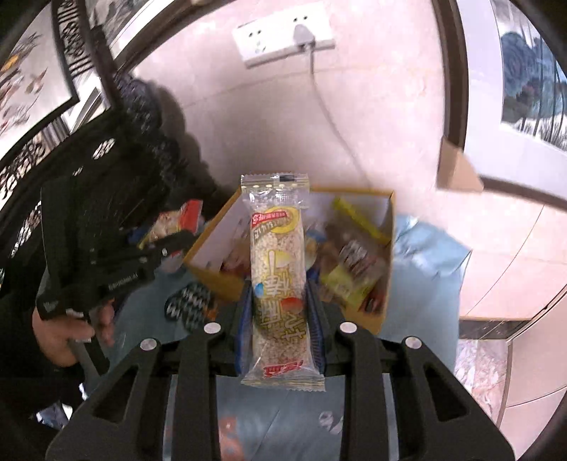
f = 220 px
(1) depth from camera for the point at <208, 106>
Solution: Its depth is about 41.9cm.
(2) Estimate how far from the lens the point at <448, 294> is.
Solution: Estimated at 29.4cm.
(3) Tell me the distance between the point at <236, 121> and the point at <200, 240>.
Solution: My estimate is 26.5cm.
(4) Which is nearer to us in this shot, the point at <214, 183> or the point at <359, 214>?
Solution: The point at <359, 214> is nearer the lens.
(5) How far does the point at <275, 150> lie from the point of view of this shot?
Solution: Approximately 45.1cm.
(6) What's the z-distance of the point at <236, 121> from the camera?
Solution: Maybe 42.7cm.
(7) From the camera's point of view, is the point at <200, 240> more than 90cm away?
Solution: no
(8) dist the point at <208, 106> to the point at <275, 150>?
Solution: Close to 19.2cm.
